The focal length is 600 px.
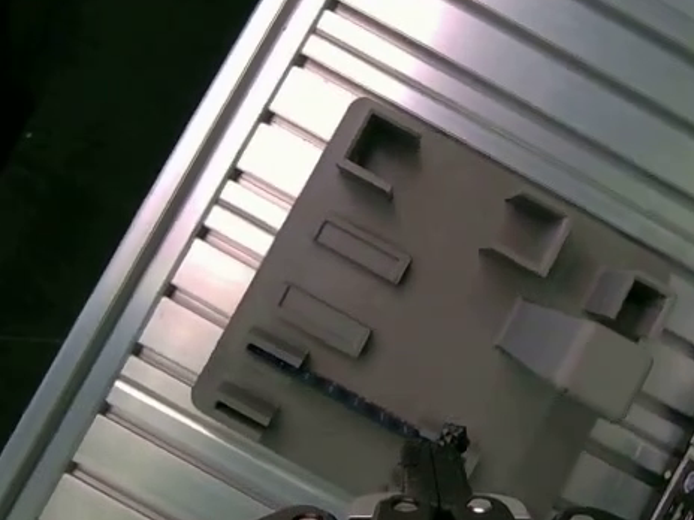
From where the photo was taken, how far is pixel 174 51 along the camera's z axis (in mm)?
1158

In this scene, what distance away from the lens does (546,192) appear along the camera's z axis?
35.1cm

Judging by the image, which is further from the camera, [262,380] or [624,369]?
[262,380]

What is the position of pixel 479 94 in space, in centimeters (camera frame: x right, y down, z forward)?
(8.0, -10.1, 35.1)

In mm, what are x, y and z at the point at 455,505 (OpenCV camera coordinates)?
(22, 50, 121)

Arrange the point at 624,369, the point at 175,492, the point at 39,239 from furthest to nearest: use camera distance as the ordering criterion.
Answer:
the point at 39,239
the point at 175,492
the point at 624,369

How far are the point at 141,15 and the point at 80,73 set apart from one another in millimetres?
165

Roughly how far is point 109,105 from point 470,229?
3.343 feet

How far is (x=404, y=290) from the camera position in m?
0.347

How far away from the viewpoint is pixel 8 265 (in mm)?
1181

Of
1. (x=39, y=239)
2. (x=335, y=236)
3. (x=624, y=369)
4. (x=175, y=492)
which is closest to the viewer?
(x=624, y=369)

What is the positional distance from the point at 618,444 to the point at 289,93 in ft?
0.953

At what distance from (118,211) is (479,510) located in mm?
1154

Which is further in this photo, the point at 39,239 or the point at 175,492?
the point at 39,239

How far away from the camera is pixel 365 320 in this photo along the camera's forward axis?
34.9 cm

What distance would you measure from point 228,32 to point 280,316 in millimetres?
951

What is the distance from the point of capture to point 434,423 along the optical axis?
0.347 meters

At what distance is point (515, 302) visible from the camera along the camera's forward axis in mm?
343

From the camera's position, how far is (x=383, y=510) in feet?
0.380

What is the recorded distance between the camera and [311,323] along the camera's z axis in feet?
1.117

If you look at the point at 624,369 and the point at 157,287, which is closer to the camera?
the point at 624,369

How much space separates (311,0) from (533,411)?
0.281 metres

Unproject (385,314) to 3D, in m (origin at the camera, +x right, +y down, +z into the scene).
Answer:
(0.023, 0.032, 0.348)
